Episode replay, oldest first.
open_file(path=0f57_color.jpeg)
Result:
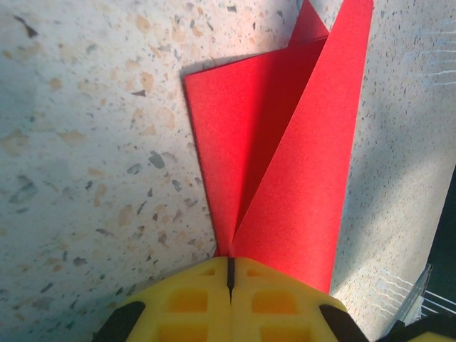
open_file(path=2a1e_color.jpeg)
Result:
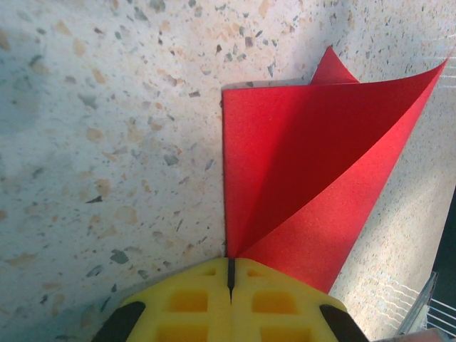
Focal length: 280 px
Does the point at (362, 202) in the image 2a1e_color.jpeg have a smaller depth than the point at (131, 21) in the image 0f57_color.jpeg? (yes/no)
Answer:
No
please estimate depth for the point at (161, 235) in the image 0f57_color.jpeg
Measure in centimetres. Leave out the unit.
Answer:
7.4
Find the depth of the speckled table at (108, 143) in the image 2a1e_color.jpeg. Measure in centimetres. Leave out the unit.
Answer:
5.9
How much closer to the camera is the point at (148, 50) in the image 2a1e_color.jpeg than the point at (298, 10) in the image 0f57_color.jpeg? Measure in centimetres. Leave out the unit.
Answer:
3.1
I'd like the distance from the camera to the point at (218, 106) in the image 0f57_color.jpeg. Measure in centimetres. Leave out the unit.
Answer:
7.5
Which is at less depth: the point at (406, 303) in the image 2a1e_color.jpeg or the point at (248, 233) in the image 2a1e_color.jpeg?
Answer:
point at (248, 233) in the image 2a1e_color.jpeg
